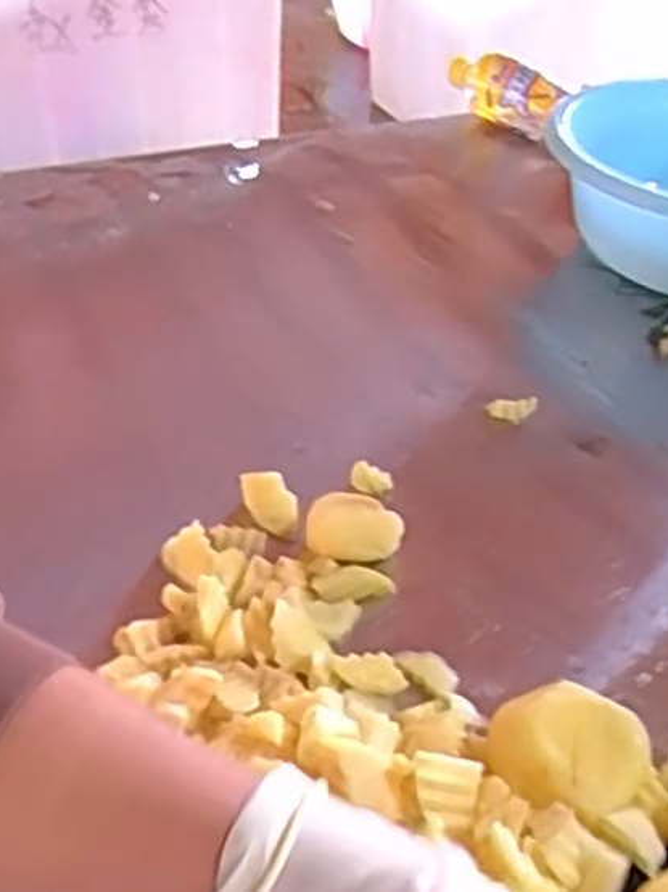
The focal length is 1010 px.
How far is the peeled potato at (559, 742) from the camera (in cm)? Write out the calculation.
Edges: (483, 751), (651, 751)
Real span ≈ 7.2 cm
Apparent span = 651 − 483 = 168 px
Depth = focal length × real span ÷ apparent span = 1010 × 7.2 ÷ 168 = 43.3 cm
